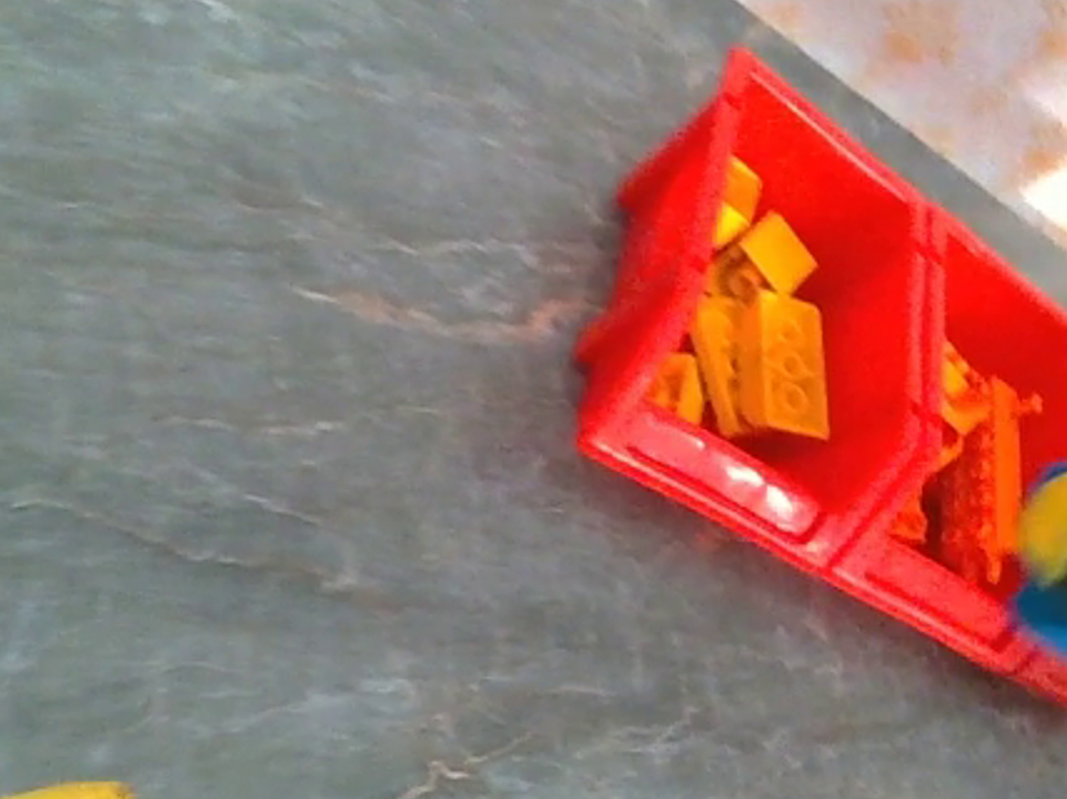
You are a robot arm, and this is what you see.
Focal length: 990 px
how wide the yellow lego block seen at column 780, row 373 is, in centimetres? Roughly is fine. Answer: 4 centimetres
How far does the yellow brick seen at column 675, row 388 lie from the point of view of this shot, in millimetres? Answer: 389 millimetres
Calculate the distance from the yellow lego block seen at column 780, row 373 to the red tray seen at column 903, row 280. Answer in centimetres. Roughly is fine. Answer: 7 centimetres
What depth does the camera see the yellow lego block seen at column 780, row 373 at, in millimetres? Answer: 414 millimetres
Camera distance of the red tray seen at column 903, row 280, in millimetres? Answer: 425 millimetres
